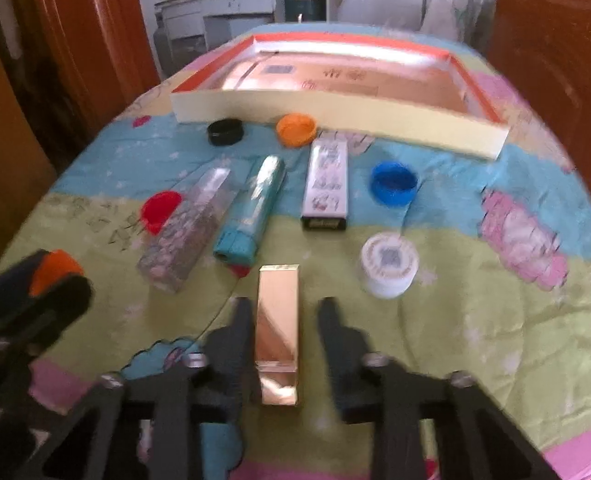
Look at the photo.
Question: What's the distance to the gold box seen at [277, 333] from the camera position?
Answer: 0.108 meters

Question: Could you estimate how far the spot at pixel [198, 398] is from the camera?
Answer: 0.067 meters

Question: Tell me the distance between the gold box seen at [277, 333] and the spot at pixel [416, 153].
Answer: 0.165 meters

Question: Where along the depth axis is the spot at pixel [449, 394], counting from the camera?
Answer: 0.063 meters

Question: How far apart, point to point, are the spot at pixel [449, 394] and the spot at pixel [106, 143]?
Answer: 0.329 meters

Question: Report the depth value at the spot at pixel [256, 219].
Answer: 0.153 meters

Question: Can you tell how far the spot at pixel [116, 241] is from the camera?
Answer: 0.160 meters

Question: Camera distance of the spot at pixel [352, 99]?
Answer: 0.195 meters

